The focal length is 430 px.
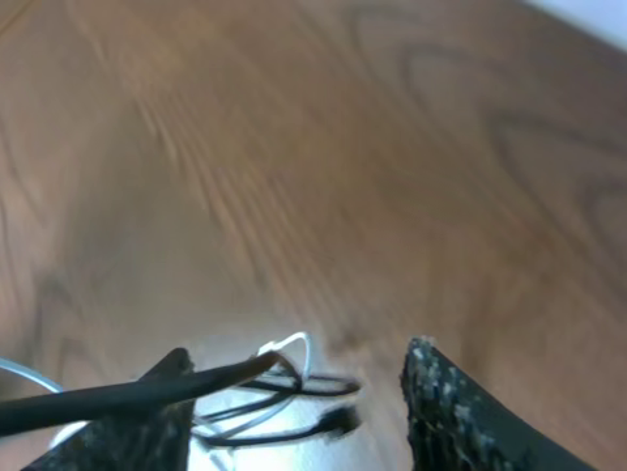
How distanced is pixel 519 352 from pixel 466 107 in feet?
0.681

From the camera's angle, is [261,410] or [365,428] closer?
[365,428]

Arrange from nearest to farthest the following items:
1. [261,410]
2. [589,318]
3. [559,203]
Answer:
[589,318] → [559,203] → [261,410]

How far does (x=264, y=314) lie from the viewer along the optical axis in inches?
14.99

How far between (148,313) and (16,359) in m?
0.189

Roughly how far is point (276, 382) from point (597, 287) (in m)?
0.252

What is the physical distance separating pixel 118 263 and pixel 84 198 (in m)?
0.114

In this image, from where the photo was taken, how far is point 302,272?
0.382 meters

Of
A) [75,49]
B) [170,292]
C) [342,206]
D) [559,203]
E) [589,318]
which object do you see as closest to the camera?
[589,318]

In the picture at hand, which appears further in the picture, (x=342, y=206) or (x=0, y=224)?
(x=0, y=224)

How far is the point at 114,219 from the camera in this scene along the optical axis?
0.479 m

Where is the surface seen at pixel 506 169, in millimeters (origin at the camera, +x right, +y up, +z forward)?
(156, 54, 352)

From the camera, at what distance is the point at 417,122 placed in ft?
1.281

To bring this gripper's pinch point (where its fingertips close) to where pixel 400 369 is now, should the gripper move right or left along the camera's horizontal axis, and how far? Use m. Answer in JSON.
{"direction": "right", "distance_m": 0.072}

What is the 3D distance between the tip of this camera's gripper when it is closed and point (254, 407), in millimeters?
290

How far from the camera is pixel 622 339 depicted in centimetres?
29.3

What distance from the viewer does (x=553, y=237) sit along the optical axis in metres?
0.326

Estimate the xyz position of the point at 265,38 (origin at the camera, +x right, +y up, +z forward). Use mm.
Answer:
(-56, 227, 485)

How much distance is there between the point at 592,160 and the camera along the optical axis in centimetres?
33.3

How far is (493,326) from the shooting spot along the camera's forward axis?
0.320 m

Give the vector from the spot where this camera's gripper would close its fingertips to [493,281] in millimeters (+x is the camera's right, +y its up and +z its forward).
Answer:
(142, -1, 235)

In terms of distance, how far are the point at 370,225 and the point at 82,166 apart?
38.5 cm

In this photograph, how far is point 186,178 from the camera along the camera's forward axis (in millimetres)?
460

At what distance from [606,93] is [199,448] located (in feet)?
1.459

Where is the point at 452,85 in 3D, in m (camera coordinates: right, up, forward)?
(0.125, 0.136, 0.390)

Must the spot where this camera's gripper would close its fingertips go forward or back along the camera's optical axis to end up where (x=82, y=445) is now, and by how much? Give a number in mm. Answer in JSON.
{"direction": "back", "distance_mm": 39}

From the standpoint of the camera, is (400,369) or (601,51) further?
(601,51)
